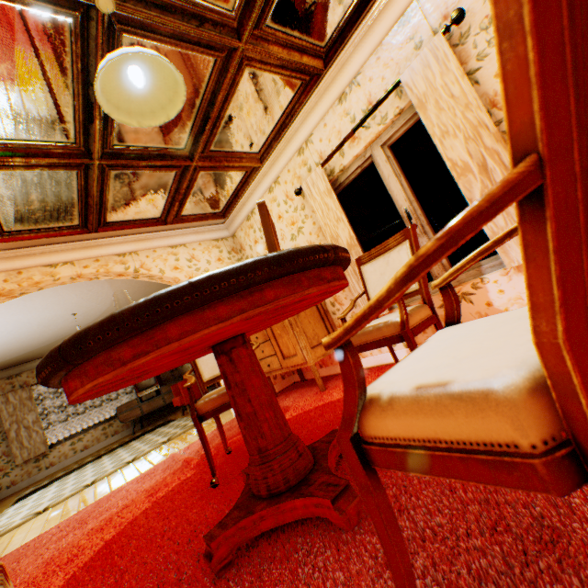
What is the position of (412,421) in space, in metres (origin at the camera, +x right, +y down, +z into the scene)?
(0.24, 0.26, 0.60)

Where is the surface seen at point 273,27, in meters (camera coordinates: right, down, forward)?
(-0.17, -2.17, 2.39)

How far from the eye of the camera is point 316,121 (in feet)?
11.3

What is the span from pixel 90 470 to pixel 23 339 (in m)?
3.50

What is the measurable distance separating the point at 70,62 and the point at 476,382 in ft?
9.76

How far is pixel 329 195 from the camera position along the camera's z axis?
347 cm

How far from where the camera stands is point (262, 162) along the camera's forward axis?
4023 millimetres

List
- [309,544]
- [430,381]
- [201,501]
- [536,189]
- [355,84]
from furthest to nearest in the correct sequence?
[355,84], [201,501], [309,544], [430,381], [536,189]

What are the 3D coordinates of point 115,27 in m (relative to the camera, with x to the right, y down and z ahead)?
(-1.07, -1.60, 1.76)

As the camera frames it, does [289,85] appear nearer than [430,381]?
No

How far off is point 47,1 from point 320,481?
3005 mm

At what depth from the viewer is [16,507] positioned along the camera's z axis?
17.2 ft

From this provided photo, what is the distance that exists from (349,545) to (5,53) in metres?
3.28

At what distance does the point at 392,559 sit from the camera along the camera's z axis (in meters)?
0.72

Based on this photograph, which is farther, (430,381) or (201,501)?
(201,501)

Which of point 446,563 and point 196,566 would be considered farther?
point 196,566

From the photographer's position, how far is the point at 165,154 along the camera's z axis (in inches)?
126

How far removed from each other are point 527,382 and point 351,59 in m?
3.49

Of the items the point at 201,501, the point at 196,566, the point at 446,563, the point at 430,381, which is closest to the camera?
the point at 430,381

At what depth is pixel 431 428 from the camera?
0.57 m

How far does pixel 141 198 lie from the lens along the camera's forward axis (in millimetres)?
3740

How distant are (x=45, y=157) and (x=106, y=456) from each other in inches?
263

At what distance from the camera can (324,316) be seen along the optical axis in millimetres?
4109
